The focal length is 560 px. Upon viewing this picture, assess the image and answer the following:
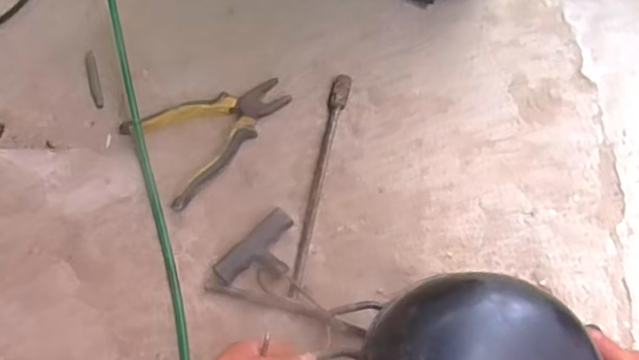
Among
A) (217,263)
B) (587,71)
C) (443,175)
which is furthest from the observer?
(587,71)

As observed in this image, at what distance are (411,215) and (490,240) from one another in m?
0.089

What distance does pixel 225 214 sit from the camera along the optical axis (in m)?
0.626

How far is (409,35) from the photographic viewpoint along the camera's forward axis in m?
0.724

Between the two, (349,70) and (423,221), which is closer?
(423,221)

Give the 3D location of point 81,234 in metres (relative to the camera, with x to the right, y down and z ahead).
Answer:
(-0.247, 0.056, 0.584)

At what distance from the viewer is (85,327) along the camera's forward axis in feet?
1.796

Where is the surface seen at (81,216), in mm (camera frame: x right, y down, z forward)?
(-250, 38, 592)

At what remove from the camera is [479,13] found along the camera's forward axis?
74.1 cm

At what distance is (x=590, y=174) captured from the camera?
663 mm

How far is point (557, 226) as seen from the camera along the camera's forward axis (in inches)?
24.75

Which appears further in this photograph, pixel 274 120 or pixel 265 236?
pixel 274 120

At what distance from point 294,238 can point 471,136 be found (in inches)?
9.70

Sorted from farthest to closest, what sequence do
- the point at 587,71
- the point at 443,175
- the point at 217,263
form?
the point at 587,71 → the point at 443,175 → the point at 217,263

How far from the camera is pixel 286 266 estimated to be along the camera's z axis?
0.591m

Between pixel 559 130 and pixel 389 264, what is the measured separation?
27.0 centimetres

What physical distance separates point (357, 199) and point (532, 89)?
0.869 ft

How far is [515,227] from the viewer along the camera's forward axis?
2.049 ft

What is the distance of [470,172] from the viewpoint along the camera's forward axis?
2.155 feet

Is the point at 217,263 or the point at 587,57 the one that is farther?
the point at 587,57

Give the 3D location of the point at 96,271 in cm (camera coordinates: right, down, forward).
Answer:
(-22.6, 9.3, 57.3)

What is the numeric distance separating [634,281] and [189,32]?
60.0cm

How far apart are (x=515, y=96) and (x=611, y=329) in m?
0.287
